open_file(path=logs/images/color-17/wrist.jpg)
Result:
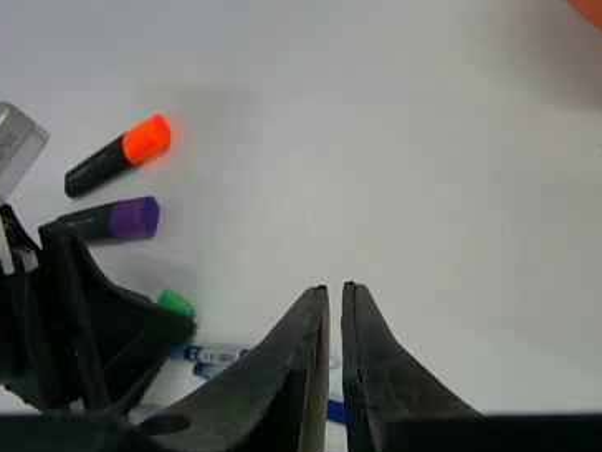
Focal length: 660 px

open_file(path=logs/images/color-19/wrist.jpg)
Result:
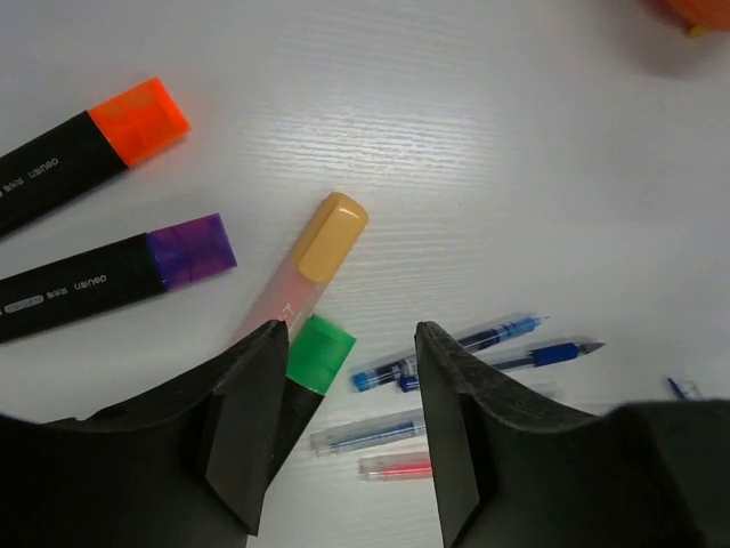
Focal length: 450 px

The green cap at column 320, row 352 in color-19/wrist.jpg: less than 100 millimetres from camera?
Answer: No
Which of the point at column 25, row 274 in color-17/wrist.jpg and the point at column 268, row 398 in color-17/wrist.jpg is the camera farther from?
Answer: point at column 25, row 274 in color-17/wrist.jpg
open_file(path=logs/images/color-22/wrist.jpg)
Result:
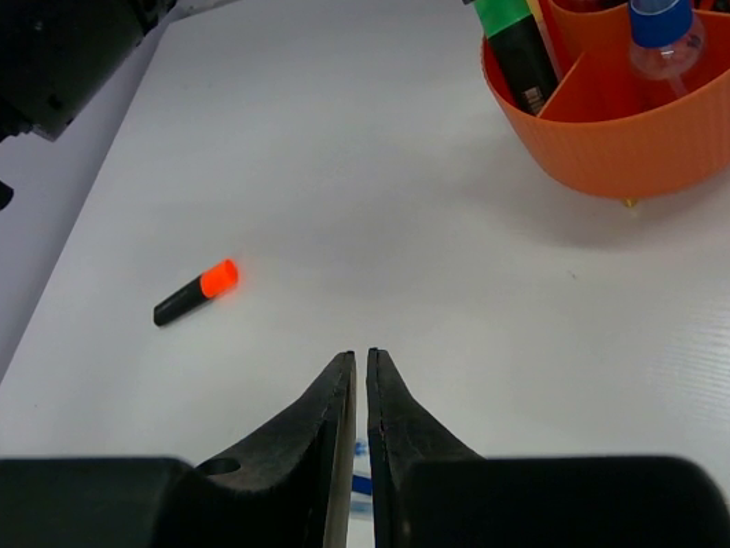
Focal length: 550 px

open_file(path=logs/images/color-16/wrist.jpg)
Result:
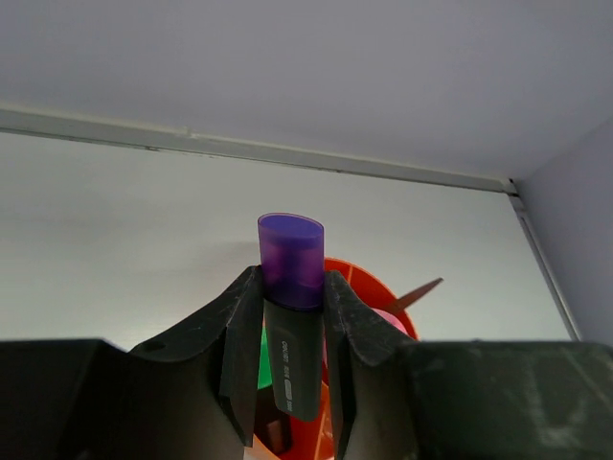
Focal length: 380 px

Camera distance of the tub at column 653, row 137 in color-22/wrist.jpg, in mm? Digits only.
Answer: 256
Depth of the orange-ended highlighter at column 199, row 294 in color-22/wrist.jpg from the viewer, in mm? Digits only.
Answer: 505
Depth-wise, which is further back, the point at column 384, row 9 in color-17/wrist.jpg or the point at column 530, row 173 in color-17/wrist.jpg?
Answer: point at column 384, row 9 in color-17/wrist.jpg
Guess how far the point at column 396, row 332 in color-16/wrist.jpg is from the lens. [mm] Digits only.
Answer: 83
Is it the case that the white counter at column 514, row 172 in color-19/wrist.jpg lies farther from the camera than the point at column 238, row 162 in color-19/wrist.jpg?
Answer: Yes
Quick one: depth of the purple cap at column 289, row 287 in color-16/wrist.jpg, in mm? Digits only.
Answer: 136
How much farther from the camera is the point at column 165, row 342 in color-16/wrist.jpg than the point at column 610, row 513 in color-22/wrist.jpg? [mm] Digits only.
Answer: 45
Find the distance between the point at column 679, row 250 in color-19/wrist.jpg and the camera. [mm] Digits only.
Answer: 302
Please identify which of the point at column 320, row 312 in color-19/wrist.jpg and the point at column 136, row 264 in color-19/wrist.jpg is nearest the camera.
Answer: point at column 136, row 264 in color-19/wrist.jpg
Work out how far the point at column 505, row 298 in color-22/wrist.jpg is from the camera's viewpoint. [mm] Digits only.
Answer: 344
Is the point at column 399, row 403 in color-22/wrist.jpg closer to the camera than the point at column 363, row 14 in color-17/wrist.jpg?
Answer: Yes
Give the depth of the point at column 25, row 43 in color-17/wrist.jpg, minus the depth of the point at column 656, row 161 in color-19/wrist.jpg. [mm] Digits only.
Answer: 360
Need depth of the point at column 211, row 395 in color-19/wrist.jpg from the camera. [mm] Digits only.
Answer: 84
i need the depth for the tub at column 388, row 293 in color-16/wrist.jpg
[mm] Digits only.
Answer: 292
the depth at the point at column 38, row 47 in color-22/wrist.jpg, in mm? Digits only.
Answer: 160
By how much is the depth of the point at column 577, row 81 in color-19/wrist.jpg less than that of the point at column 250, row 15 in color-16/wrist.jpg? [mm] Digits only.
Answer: 50
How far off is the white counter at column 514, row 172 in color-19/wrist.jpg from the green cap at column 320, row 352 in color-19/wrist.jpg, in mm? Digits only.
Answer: 153
